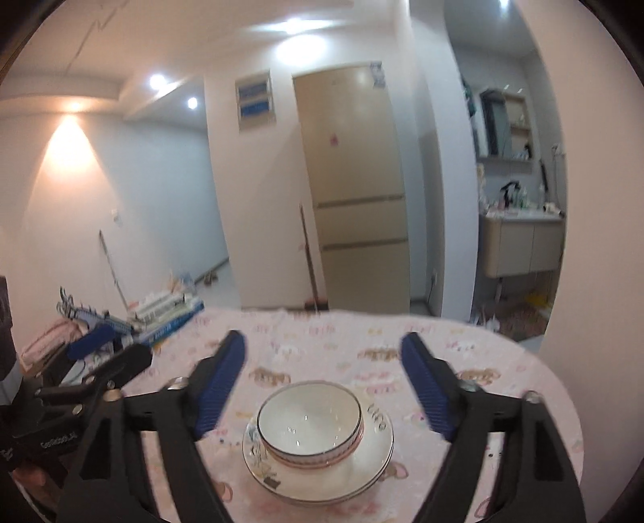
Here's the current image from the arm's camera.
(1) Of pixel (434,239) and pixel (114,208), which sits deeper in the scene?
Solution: Pixel (114,208).
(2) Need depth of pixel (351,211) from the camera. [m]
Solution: About 1.34 metres.
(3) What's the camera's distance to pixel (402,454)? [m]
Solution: About 0.26 metres.
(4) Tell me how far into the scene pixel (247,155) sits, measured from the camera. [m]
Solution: About 1.78 metres.
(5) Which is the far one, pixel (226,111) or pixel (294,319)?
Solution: Pixel (226,111).
